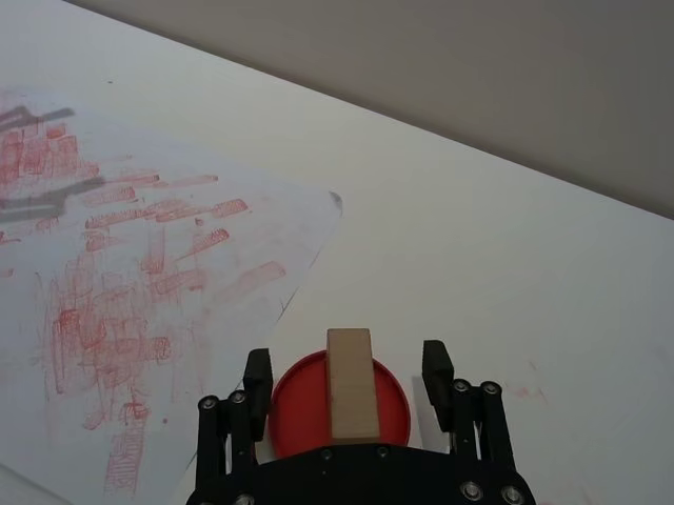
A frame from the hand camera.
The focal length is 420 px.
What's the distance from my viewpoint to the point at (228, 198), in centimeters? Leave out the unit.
25.2

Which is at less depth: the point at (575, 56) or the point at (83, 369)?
point at (83, 369)

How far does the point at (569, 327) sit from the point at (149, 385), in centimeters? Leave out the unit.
21.6

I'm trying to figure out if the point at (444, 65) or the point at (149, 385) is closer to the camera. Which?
point at (149, 385)

